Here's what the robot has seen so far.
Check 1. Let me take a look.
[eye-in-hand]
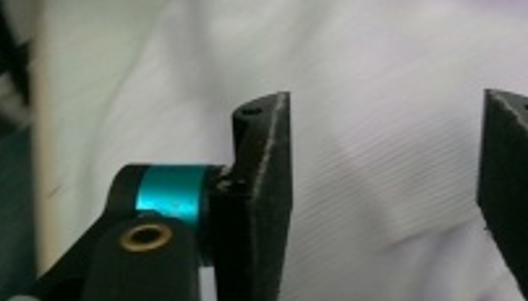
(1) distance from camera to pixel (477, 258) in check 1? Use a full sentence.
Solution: The estimated depth of pixel (477, 258) in check 1 from the camera is 171 mm.
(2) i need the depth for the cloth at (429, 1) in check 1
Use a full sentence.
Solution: The range from the camera to the cloth at (429, 1) in check 1 is 233 mm.
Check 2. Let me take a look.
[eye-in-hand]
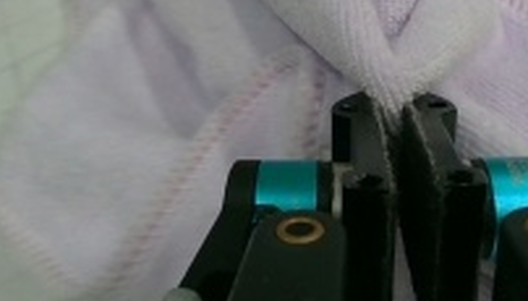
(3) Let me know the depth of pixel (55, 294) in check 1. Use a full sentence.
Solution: Pixel (55, 294) in check 1 lies at roughly 75 mm from the camera.
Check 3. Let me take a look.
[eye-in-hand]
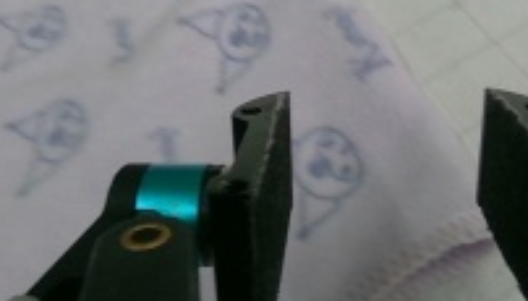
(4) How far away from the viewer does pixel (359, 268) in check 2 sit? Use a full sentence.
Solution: The depth of pixel (359, 268) in check 2 is 83 mm.
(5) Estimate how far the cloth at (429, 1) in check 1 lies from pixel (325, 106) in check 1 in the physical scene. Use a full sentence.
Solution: distance from pixel (325, 106) in check 1 to the cloth at (429, 1) in check 1 is roughly 70 mm
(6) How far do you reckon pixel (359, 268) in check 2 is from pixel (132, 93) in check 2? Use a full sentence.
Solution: The direct distance between pixel (359, 268) in check 2 and pixel (132, 93) in check 2 works out to 117 mm.
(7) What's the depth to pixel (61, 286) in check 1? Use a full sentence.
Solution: The estimated depth of pixel (61, 286) in check 1 from the camera is 76 mm.
